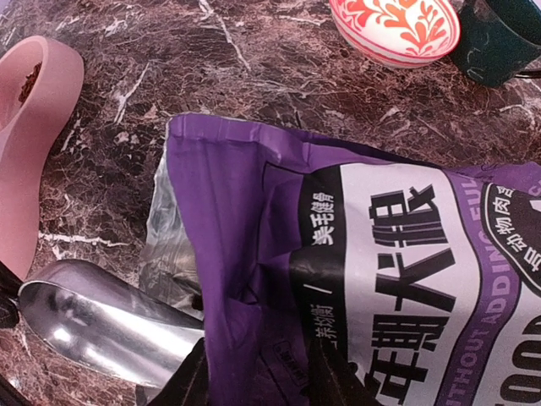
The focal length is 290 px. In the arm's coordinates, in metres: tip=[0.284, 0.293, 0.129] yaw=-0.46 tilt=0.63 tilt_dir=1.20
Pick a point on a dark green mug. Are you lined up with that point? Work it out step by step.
Dark green mug: at (483, 46)
Spot straight below the gripper: (274, 301)
Error right in the picture ≈ 0.193 m
Error up in the picture ≈ 0.204 m
Picture right, in the arm's axes = (cos(yaw), sin(yaw)) = (cos(-0.46), sin(-0.46)) = (0.896, -0.444)
Picture up, in the arm's axes = (-sin(yaw), cos(yaw)) = (0.444, 0.896)
Move = error right · picture right + error up · picture up = 0.193 · (0.896, -0.444) + 0.204 · (0.444, 0.896) = (0.264, 0.097) m
New position = tip + move = (0.284, 0.293) + (0.264, 0.097) = (0.548, 0.390) m
Distance to move = √(0.264² + 0.097²) = 0.281 m
Lined up (within 0.02 m)? 0.281 ≥ 0.02, so no
